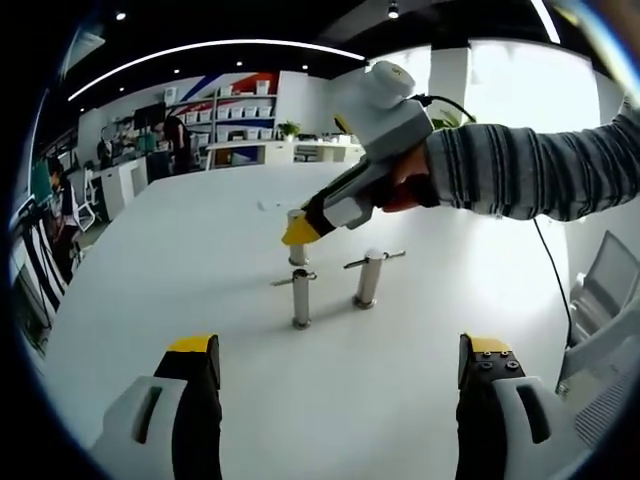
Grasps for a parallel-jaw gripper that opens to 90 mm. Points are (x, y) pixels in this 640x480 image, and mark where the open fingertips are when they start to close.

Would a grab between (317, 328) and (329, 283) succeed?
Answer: No

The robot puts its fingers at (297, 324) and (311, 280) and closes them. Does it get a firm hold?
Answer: Yes

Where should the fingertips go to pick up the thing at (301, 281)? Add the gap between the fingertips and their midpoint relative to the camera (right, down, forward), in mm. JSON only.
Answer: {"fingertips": [[282, 294], [325, 304]], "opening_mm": 40, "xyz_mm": [-27, 49, 183]}

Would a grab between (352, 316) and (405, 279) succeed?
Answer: No

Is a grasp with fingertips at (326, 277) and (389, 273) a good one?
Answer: Yes

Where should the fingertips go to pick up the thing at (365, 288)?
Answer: [[324, 280], [395, 278]]

